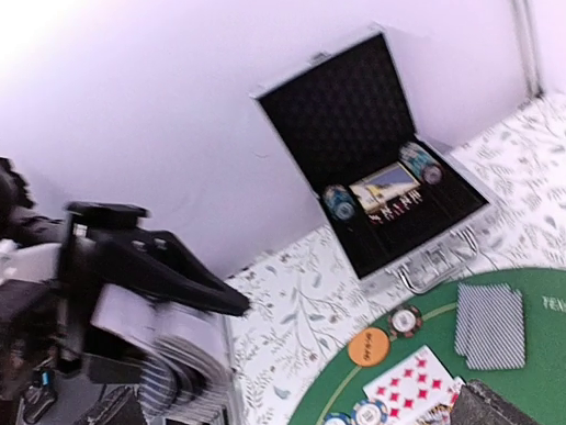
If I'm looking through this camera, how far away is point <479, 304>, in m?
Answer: Approximately 0.367 m.
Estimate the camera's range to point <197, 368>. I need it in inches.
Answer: Approximately 5.1 in.
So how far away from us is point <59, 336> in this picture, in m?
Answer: Approximately 0.171 m.
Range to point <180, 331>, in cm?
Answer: Approximately 13.4 cm.
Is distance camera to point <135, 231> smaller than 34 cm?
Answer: Yes.
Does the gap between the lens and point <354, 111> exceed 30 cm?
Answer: Yes.
